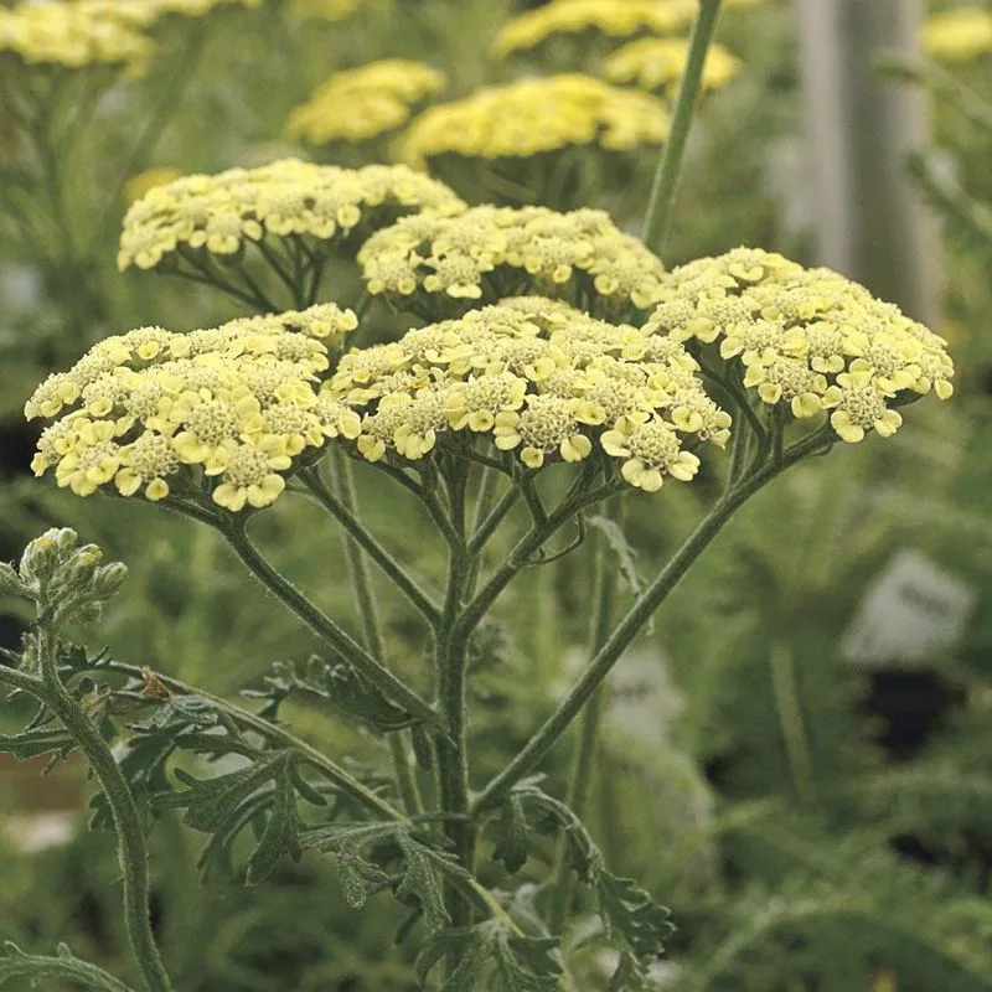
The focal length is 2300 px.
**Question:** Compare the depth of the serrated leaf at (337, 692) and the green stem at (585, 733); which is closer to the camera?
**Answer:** serrated leaf

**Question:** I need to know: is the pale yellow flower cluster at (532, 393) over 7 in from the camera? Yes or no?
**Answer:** Yes

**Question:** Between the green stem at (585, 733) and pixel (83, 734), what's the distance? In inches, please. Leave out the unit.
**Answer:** 3.3

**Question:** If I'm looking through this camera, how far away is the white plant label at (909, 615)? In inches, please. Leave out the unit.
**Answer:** 19.5

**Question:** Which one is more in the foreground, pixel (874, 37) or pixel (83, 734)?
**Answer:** pixel (83, 734)

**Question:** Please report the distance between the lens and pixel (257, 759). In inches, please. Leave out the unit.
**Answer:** 10.1

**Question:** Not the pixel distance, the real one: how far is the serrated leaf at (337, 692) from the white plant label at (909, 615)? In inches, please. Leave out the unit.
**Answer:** 10.1

